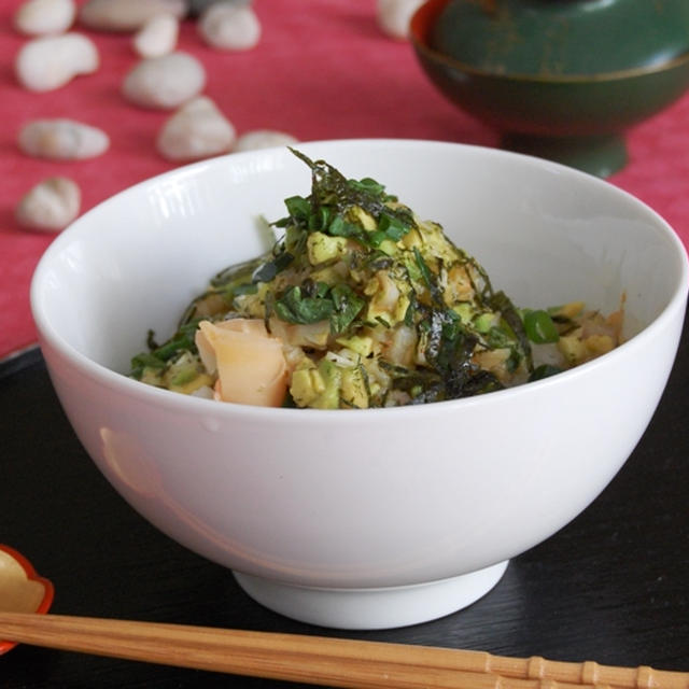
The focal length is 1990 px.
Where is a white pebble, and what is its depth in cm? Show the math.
Pixel: (62, 140)
Endpoints: (18, 137), (109, 142)
Size in the image = √((109 − 18)² + (142 − 137)²) = 91 px
Actual size ≈ 3.4 cm
Distance from the camera = focal length × actual size / size in the image = 1990 × 3.4 / 91 = 74.4 cm
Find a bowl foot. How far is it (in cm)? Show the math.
Pixel: (373, 600)
Endpoints: (252, 598), (500, 578)
Size in the image = √((500 − 252)² + (598 − 578)²) = 249 px
Actual size ≈ 5.6 cm
Distance from the camera = focal length × actual size / size in the image = 1990 × 5.6 / 249 = 44.8 cm
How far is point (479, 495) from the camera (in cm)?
42.0
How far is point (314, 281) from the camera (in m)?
0.453
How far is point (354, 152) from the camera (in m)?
0.520
